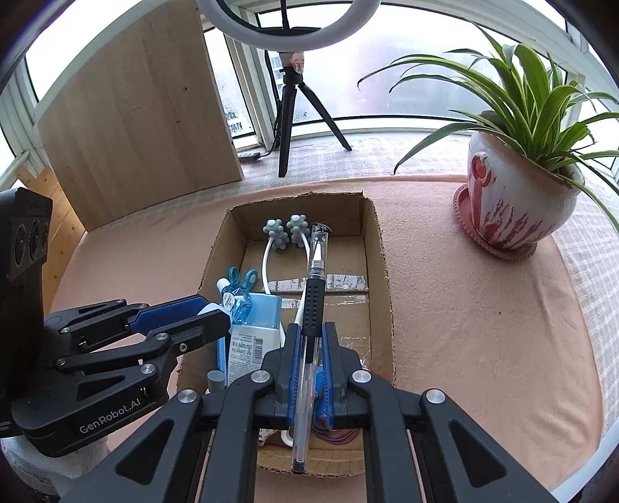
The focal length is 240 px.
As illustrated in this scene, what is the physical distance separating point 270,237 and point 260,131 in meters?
0.313

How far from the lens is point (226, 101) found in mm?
411

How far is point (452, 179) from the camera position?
33.3cm

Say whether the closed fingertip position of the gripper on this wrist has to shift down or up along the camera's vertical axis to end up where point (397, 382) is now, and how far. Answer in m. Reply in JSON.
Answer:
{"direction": "down", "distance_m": 0.072}

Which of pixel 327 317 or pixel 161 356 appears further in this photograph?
pixel 327 317

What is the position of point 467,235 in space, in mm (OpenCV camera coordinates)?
(212, -44, 271)

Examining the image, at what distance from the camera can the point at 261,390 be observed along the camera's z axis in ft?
0.237

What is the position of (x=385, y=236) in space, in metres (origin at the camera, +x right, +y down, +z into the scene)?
(0.095, -0.040, 0.292)

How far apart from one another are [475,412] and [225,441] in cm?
23.7

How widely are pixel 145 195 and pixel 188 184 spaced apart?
12.5 centimetres

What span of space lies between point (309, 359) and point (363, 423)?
0.050 metres

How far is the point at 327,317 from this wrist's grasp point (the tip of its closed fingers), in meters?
0.116

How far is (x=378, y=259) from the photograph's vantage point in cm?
21.2

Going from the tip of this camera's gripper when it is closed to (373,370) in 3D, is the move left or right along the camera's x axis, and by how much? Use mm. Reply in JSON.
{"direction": "right", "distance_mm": 56}

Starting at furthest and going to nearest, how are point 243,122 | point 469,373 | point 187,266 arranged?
point 243,122, point 187,266, point 469,373

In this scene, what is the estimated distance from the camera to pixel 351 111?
44.5 cm

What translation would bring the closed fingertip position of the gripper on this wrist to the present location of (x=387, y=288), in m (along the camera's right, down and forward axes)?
(0.060, -0.021, 0.054)

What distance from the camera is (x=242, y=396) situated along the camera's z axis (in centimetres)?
6.7

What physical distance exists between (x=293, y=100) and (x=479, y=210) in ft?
1.046

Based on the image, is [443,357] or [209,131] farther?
[209,131]

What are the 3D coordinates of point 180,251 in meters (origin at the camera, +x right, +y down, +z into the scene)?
(-0.207, -0.027, 0.339)

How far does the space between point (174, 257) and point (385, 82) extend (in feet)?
1.766

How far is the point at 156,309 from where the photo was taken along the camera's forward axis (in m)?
0.131

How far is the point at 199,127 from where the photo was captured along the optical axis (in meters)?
0.334

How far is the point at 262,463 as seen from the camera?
4.97 inches

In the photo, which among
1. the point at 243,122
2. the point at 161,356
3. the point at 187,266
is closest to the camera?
the point at 161,356

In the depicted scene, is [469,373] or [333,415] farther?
[469,373]
